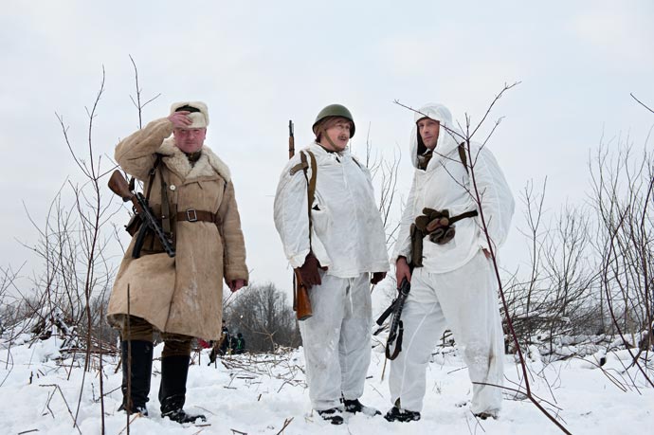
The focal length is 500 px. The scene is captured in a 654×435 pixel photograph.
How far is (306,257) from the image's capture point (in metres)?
3.21

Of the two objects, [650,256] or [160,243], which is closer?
[160,243]

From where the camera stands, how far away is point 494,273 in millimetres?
3221

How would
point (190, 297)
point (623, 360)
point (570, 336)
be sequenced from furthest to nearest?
point (570, 336), point (623, 360), point (190, 297)

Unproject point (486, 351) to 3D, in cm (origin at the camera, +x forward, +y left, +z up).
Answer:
(300, -97, -81)

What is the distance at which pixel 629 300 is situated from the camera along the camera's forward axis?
12.3 ft

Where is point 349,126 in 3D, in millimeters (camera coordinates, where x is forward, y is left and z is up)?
(3674, -165, 674)

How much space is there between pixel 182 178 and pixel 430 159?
1677 millimetres

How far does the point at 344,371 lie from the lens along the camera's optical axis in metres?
3.34

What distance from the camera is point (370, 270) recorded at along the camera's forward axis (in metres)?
3.45

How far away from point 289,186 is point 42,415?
6.25ft

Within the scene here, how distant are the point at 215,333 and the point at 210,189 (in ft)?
3.03

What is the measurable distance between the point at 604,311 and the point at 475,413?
5939 millimetres

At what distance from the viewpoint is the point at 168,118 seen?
3057 millimetres

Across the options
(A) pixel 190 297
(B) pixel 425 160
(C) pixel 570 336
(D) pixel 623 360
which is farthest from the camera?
(C) pixel 570 336

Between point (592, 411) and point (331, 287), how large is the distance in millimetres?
1662

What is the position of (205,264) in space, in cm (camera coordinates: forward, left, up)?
(311, 76, -30)

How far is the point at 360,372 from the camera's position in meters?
3.33

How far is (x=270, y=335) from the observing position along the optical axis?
226 inches

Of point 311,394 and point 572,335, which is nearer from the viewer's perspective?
point 311,394

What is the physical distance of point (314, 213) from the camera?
3.35 meters

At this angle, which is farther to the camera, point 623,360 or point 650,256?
point 623,360

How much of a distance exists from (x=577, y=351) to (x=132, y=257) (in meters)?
6.03
